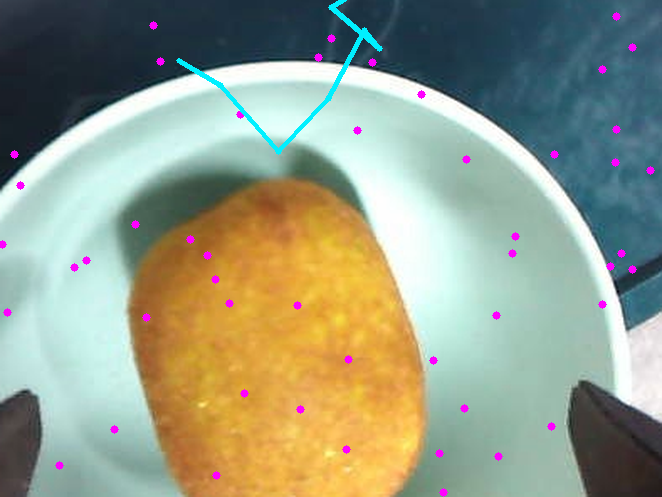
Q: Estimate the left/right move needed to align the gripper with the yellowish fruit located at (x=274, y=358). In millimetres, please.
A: left by 7
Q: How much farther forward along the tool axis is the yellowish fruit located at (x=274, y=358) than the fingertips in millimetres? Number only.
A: 19
